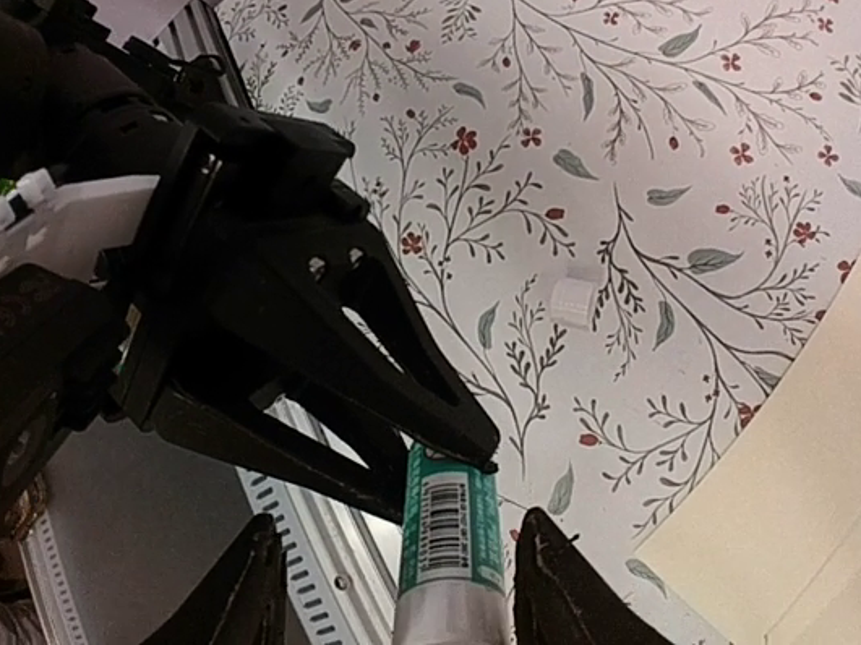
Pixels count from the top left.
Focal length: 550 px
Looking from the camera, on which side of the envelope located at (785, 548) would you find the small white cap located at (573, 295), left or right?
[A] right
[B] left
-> [B]
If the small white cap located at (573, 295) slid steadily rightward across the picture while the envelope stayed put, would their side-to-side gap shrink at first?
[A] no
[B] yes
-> [B]
